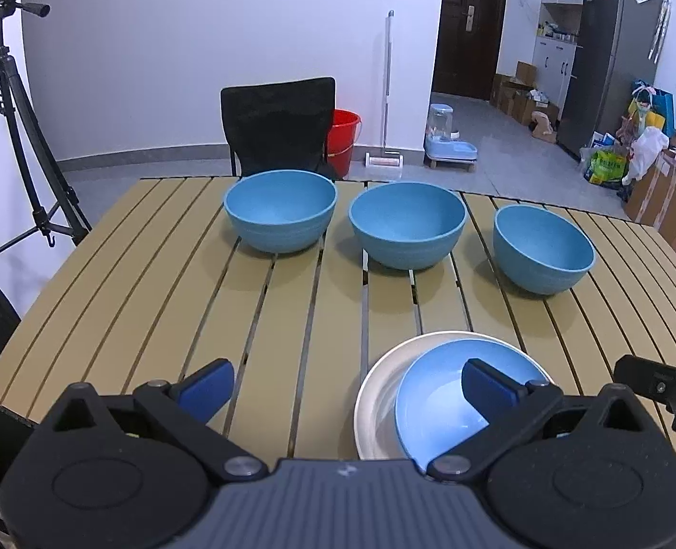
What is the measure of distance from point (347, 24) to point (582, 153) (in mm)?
1807

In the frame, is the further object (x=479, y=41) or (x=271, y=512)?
(x=479, y=41)

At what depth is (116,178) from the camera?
72.44 inches

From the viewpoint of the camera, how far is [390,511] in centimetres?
4.9

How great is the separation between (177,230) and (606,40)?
2.936 metres

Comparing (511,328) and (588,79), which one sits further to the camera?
(588,79)

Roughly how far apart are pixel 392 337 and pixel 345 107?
1.625 metres

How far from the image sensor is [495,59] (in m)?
3.189

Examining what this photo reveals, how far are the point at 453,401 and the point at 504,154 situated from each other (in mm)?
2362

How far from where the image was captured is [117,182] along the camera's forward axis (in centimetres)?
179.1

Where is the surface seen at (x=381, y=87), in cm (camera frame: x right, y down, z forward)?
(21.3, -94.1, 161.3)

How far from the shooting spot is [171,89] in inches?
65.00

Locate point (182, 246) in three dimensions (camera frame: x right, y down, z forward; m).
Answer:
(-0.223, -0.041, 0.476)

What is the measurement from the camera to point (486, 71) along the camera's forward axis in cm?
330.5

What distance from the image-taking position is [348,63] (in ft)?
5.062

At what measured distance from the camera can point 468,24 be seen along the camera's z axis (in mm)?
2977

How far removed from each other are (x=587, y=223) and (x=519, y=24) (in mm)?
3846

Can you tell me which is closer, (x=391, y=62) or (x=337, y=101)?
(x=391, y=62)

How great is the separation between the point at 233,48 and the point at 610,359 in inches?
75.80

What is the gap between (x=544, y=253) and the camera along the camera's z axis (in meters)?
0.451

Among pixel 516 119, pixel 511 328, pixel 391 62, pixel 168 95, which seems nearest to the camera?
pixel 511 328

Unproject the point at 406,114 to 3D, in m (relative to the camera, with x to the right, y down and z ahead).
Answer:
(0.350, -0.830, 1.693)

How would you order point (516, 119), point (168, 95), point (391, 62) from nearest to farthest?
point (391, 62) < point (168, 95) < point (516, 119)
